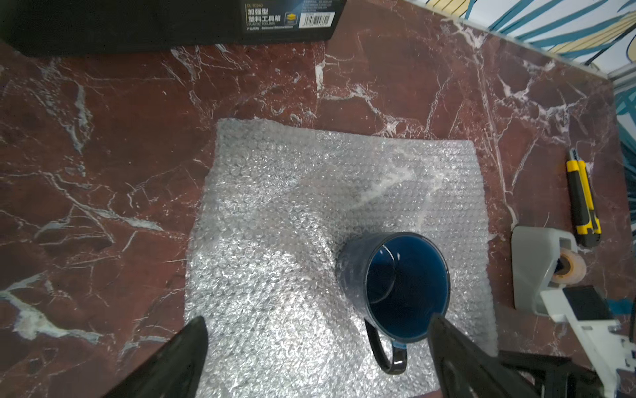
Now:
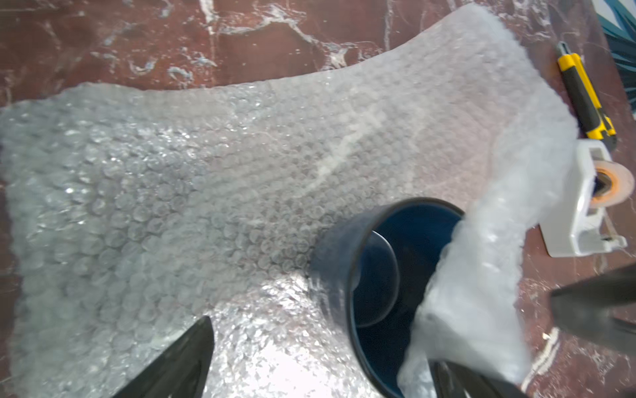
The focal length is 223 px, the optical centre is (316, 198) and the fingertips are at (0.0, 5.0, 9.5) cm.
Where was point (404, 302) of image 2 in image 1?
[393, 298]
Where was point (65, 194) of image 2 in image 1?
[239, 169]
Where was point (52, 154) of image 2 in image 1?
[240, 149]
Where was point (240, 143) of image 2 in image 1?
[321, 166]
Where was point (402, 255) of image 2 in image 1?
[398, 267]
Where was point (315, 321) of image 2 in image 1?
[334, 288]
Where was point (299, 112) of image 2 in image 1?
[360, 159]
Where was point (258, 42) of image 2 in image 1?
[343, 107]
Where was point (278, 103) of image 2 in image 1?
[349, 149]
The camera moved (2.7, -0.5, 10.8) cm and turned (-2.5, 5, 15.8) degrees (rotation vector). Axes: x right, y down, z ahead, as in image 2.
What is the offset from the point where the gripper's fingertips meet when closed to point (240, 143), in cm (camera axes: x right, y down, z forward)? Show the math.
Match in image 1: (321, 166)
Lens distortion: small
With the camera's turn undone = (321, 166) rotated by (2.5, -5, -15.8) degrees = (291, 159)
Shift in x = 291 - 240 = 51 px
Pixels from centre = 291 - 316 = -25 px
Depth = (focal length × move right - pixels from centre × move ahead) / shift = (223 × 2.7 - (-25) × 10.8) / 51 = (602.1 - (-270)) / 51 = 872.1 / 51 = 17.1 cm
Right of the camera ≈ -5.8 cm
Down from the camera ≈ -3.9 cm
Offset = (right, down, depth) - fingertips = (-5.8, -3.9, 17.1) - (0.0, 5.0, 9.5) = (-5.8, -8.9, 7.6) cm
Would closing now pinch that exact spot? no
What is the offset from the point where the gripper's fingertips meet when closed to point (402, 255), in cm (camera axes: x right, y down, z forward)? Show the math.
Match in image 1: (398, 267)
Lens distortion: small, but non-square pixels can throw off triangulation
Depth ≈ 18.2 cm
Right of the camera ≈ 7.0 cm
Down from the camera ≈ 4.4 cm
Offset = (right, down, depth) - fingertips = (7.0, 4.4, 18.2) - (0.0, 5.0, 9.5) = (7.0, -0.6, 8.7) cm
Would closing now pinch that exact spot? no
